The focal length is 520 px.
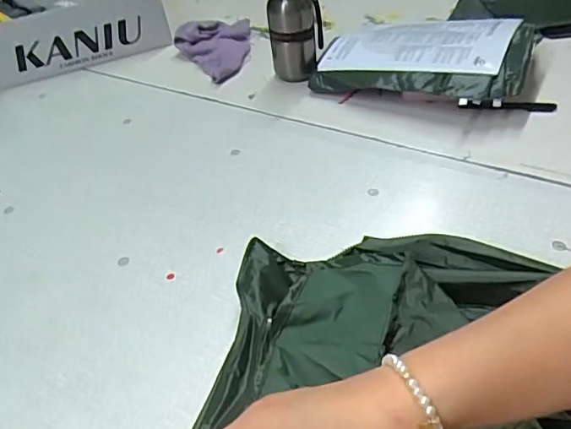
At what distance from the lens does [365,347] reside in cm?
46.1

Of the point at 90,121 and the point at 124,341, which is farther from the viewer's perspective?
the point at 90,121

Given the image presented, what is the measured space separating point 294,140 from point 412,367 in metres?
0.561

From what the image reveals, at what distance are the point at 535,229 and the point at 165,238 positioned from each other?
44.1 cm

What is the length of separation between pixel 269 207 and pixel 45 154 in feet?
1.280

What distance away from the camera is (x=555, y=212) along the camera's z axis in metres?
0.614

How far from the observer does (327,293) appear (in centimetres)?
51.3

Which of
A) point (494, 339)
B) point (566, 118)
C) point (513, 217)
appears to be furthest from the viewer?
point (566, 118)

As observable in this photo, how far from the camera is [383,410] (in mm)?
241

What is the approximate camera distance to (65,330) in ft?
1.843

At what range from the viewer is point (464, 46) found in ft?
2.632

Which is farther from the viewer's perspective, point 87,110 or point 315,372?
point 87,110

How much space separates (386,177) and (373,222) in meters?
0.081

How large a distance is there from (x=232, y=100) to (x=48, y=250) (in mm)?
386

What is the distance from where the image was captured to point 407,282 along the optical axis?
1.581 feet

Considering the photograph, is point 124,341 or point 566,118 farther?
point 566,118

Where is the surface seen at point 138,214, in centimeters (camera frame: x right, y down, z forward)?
(-19.5, 0.1, 68.7)

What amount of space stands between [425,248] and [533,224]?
0.154m

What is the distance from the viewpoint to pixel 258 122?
32.48 inches

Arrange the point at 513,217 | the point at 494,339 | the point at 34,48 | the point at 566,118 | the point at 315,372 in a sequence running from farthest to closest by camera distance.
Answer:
the point at 34,48 → the point at 566,118 → the point at 513,217 → the point at 315,372 → the point at 494,339

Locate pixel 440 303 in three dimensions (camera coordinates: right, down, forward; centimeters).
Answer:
(13.9, 8.0, 46.5)

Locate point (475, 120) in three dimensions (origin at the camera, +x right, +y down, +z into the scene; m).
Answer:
(0.279, -0.138, 0.757)

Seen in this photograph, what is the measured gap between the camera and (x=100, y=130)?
853mm
